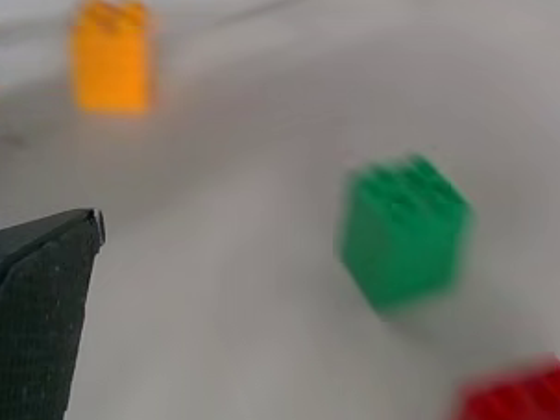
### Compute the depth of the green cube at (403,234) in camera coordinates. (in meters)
around 0.230 meters

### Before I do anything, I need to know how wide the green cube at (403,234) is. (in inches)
around 1.8 inches

